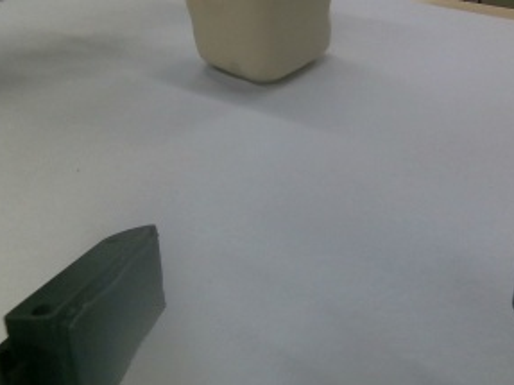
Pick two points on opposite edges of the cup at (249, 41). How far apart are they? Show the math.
Physical size ≈ 9.3 cm
Opposite edges: (196, 41), (328, 41)
Size in the image = 328 - 196 = 132 px
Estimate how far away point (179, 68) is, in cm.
29.2
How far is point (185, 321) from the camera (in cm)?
14.0
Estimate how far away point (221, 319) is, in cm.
14.0
